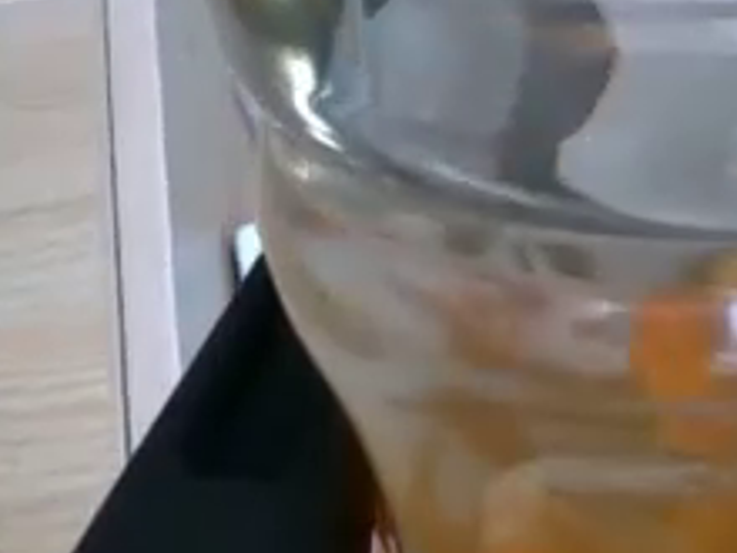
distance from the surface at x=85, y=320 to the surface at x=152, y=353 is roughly 3 cm
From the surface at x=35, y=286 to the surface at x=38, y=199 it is 3 cm.
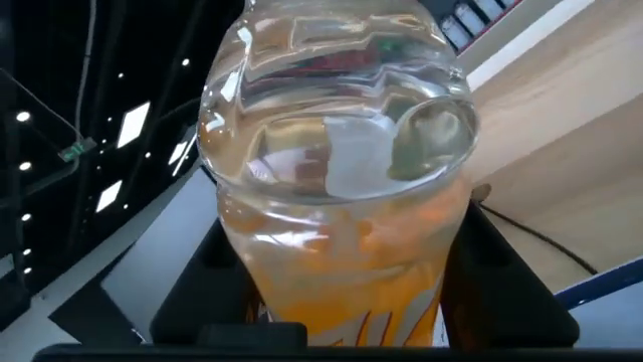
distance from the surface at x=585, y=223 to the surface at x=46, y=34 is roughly 333 cm
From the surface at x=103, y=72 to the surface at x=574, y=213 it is 363 cm.
